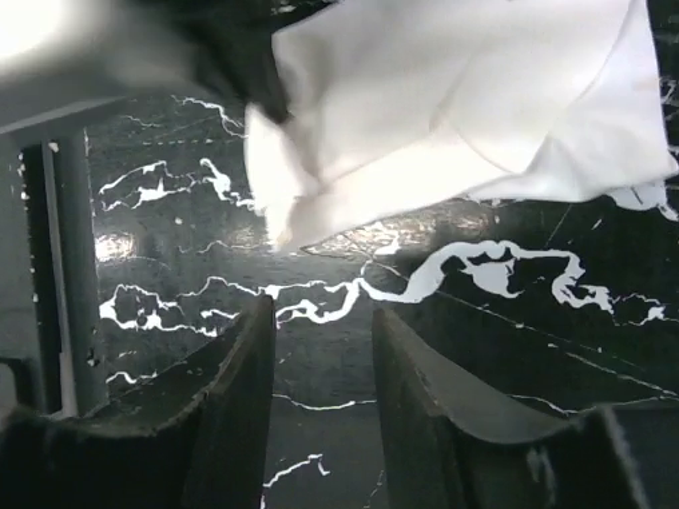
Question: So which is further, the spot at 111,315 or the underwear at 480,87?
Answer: the spot at 111,315

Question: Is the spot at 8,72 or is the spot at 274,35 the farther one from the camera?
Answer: the spot at 274,35

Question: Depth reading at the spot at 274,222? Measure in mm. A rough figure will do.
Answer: 209 millimeters

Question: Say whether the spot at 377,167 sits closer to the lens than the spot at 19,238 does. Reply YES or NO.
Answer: YES

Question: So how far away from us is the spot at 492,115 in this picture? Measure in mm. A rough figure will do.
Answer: 200 millimeters

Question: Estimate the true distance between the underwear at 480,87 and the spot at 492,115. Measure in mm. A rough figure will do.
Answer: 12 millimeters

